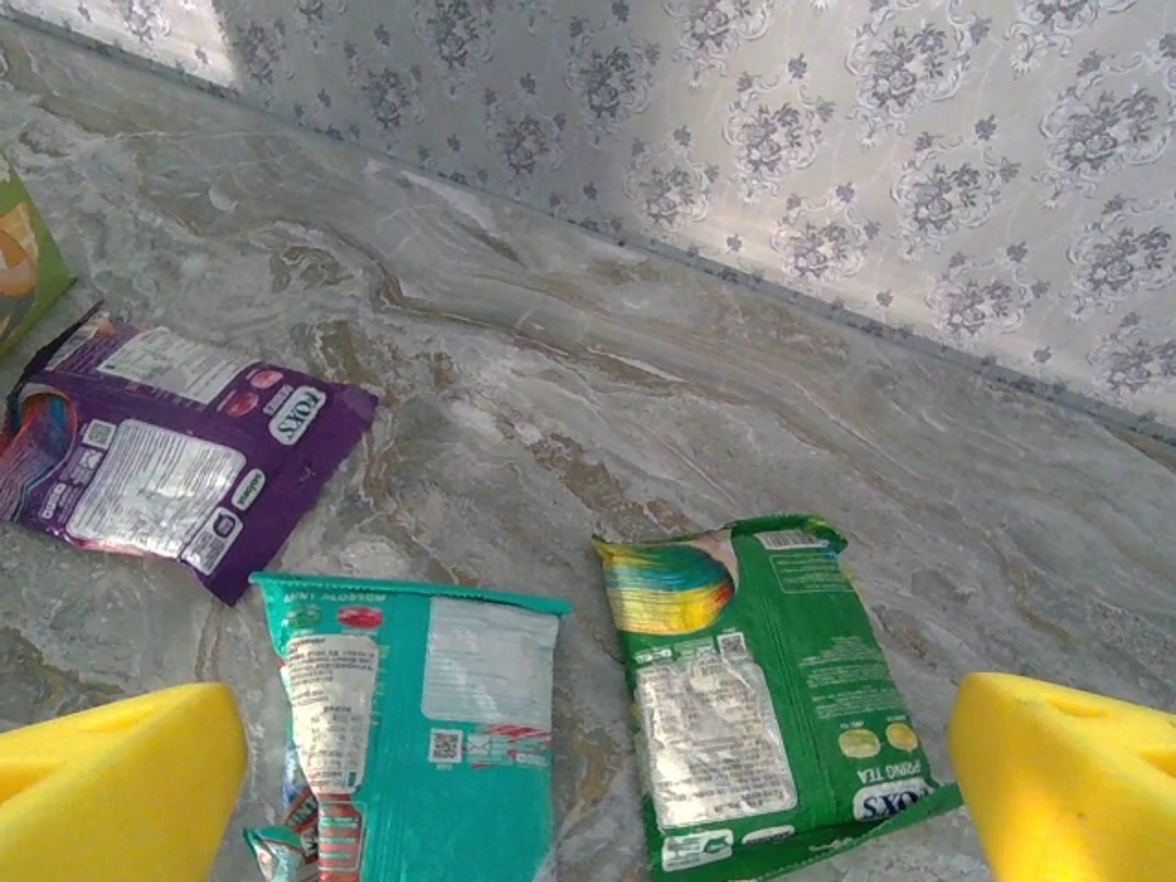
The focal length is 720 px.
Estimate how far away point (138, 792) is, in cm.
7.4
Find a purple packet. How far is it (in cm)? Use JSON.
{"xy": [153, 441], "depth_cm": 33.9}
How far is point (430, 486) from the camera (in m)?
0.382
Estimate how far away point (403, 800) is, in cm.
25.3
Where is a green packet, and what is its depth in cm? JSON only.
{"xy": [781, 757], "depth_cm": 29.4}
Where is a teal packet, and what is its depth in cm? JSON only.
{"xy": [418, 684], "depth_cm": 27.9}
